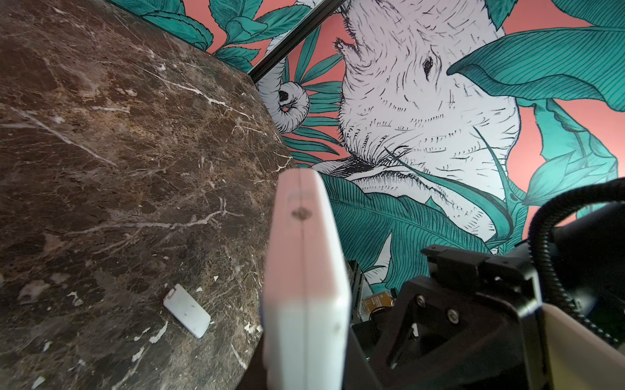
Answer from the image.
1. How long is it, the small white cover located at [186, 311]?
around 0.06 m
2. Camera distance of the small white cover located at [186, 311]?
around 0.24 m
